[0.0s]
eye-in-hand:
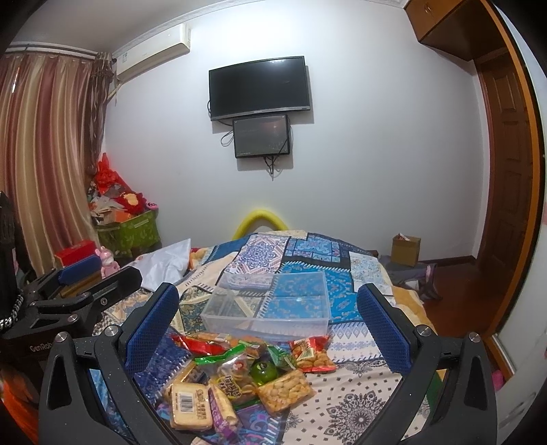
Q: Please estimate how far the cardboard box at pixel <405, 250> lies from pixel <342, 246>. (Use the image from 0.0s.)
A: 0.765 metres
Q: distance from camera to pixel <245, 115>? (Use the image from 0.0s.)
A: 1.345 metres
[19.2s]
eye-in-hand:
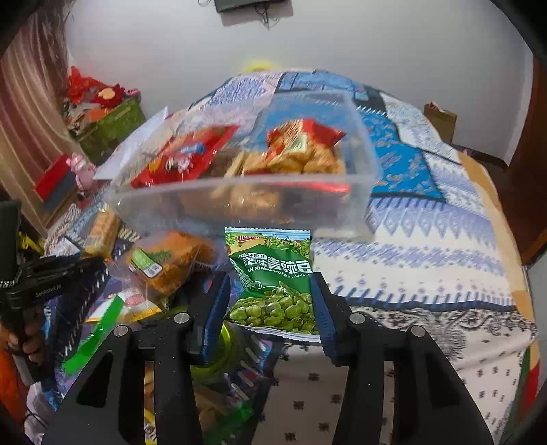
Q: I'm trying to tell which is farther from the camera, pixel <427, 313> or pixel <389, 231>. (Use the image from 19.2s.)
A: pixel <389, 231>
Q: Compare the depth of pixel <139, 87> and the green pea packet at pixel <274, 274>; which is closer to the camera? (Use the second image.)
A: the green pea packet at pixel <274, 274>
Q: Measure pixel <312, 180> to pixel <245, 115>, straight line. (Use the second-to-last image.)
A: 0.666 metres
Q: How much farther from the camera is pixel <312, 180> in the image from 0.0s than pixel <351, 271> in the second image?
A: 1.314 metres
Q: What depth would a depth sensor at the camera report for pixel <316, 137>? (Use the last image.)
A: 0.155 metres
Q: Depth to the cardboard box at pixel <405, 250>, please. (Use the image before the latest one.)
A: 1.195 metres
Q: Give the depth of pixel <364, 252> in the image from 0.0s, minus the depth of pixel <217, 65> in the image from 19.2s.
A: -0.252 metres
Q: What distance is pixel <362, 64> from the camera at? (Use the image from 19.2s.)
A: 0.856 metres
